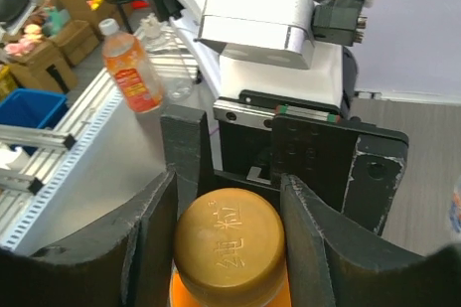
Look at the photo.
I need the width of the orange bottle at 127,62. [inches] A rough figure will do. about 3 inches
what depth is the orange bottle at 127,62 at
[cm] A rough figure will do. about 75 centimeters
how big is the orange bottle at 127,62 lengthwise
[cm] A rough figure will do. about 21 centimeters
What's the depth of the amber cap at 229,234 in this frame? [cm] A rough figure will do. about 13 centimeters
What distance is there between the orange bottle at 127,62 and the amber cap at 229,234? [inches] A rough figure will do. about 27 inches
